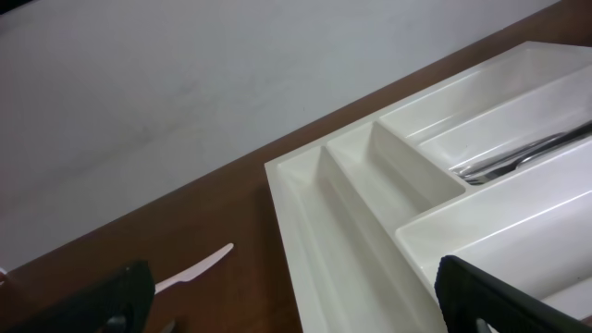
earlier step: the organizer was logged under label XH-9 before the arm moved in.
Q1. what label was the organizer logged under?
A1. it was logged under label XH-9.

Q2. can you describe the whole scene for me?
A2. a white divided tray sits on a dark brown wooden surface, with some shiny utensils in one of its compartments. a thin white handle-like piece lies on the surface to the left, and there's a plain pale wall behind. dark gripper parts poke in along the bottom edge.

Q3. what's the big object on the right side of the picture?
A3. it's a white tray divided into several compartments, like a cutlery organizer.

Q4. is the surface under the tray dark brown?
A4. yes, the surface is dark brown.

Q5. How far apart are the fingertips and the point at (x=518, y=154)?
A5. 13.6 in.

